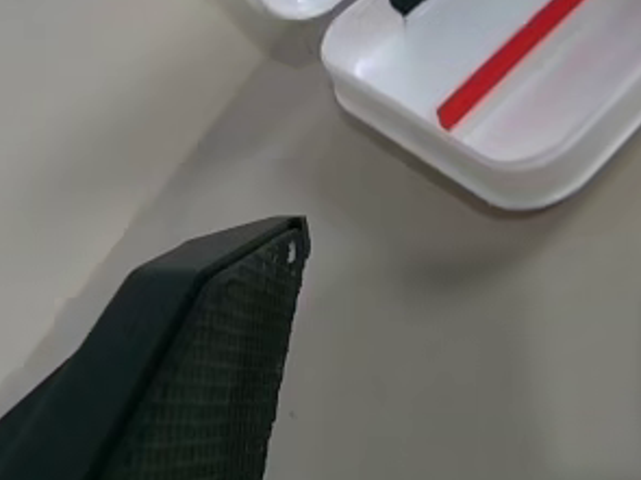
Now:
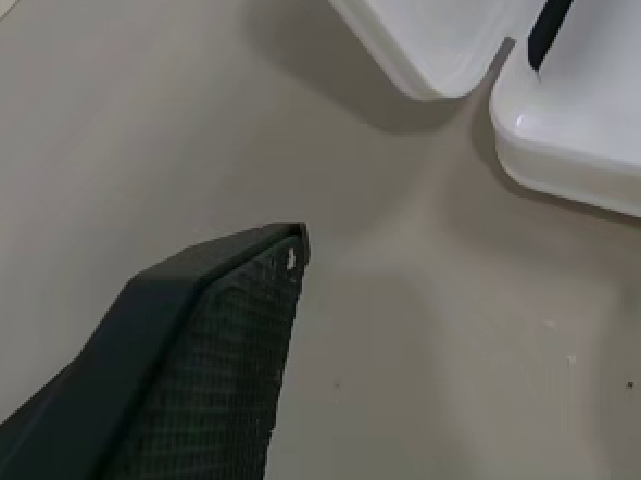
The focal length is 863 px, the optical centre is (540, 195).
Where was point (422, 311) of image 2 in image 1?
out of view
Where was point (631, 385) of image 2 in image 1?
out of view
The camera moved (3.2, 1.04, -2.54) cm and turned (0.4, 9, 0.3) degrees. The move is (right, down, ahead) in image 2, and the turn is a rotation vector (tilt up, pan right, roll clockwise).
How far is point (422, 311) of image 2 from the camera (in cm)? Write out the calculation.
In image 1: out of view, so can't triangulate
Depth by eye ≈ 21.5 cm
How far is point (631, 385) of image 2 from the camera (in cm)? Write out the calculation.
In image 1: out of view, so can't triangulate
Depth by eye ≈ 19.6 cm
